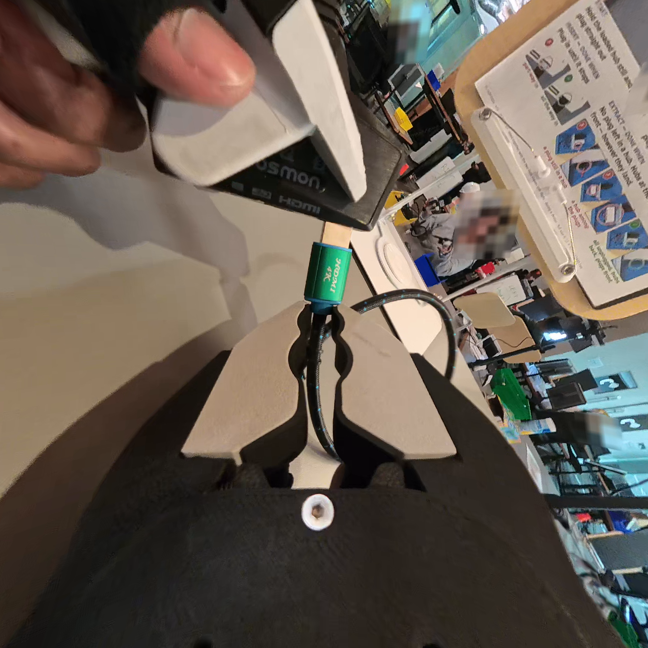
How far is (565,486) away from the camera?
179.98 inches

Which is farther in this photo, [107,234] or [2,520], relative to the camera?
[107,234]

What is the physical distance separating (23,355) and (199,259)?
0.288 ft

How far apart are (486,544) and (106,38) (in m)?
0.128

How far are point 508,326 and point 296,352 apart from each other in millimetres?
2034

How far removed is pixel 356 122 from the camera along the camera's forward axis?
0.107m

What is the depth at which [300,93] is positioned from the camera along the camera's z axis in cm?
8.0

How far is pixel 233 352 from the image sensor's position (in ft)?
0.311

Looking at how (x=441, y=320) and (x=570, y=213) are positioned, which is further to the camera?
(x=441, y=320)

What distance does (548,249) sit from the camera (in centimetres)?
29.5

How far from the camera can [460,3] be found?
16.006ft

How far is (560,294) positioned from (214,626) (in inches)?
16.07

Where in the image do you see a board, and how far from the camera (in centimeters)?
(561,140), 28.6 centimeters

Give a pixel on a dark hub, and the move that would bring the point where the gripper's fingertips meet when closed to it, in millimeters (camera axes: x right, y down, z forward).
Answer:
[379, 169], offset (24, -57, -30)

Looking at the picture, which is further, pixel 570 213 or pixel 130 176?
pixel 570 213

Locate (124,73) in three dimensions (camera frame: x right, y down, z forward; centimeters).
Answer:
(-5.0, -6.3, 6.8)

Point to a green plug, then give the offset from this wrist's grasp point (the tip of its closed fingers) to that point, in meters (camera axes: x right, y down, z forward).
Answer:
[326, 275], offset (0.002, -0.014, -0.022)

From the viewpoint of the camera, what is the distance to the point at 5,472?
8.3cm

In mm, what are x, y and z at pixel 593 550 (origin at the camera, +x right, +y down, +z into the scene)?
(1829, 1536, 1843)

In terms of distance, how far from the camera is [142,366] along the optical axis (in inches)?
4.72
